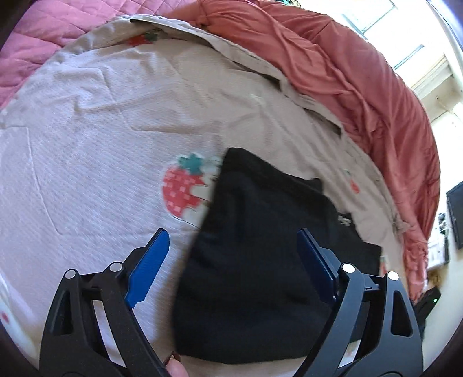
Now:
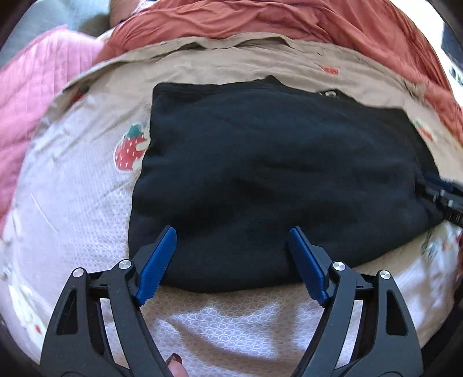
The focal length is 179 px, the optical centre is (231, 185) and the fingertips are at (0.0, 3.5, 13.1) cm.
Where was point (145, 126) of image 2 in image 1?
[208, 164]
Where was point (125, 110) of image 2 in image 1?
[188, 118]
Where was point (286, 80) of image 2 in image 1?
[325, 186]
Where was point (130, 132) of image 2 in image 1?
[188, 160]
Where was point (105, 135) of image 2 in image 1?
[155, 135]
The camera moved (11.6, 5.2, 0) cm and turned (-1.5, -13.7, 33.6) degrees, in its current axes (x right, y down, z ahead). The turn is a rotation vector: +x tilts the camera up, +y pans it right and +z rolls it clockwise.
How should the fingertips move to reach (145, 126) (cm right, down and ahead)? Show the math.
In image 1: (208, 164)
Lens distortion: too large to triangulate
Depth by eye ≈ 19.6 cm
Right of the camera ≈ -10.7 cm
Down from the camera ≈ -7.3 cm
Offset = (right, down, depth) - fingertips = (-10.7, -7.3, 19.6) - (0.0, 3.5, 13.1) = (-10.7, -10.8, 6.5) cm
Between the fingers? no
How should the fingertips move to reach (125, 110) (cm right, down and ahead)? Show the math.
In image 1: (188, 118)
Lens distortion: too large to triangulate
Depth by eye ≈ 21.8 cm
Right of the camera ≈ -15.9 cm
Down from the camera ≈ -11.2 cm
Offset = (right, down, depth) - fingertips = (-15.9, -11.2, 21.8) - (0.0, 3.5, 13.1) = (-15.9, -14.7, 8.7) cm
Between the fingers? no
